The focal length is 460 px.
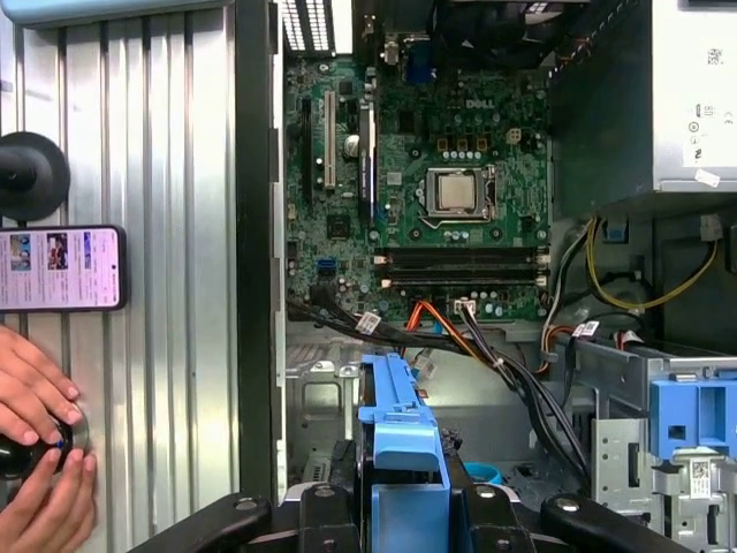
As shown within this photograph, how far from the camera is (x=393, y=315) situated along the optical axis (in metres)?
0.418

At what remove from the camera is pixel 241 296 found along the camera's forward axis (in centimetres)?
26.3

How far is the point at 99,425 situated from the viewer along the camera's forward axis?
0.434 metres

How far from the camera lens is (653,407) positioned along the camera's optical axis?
0.278m

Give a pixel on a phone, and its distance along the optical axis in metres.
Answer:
(58,266), 0.418 metres

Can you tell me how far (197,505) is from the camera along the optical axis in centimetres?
43.5

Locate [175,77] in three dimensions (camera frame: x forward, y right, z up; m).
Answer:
(0.433, -0.185, 0.195)

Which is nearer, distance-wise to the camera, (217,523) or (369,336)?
(217,523)

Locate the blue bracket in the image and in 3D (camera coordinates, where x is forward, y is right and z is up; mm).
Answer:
[397,444], at (124, 8, -44)

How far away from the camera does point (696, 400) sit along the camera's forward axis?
27.3 centimetres

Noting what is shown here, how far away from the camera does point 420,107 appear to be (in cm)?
42.2

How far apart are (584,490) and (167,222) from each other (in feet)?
1.360

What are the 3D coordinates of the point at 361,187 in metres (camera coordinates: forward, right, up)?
(0.350, -0.006, 0.073)

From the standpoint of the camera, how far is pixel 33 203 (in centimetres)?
42.3

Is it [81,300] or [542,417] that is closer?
[542,417]

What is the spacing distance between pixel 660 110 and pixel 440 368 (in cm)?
27.3

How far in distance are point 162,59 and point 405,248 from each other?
0.968 ft

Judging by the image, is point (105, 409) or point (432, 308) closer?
point (432, 308)

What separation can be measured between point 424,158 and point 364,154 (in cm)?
9.2
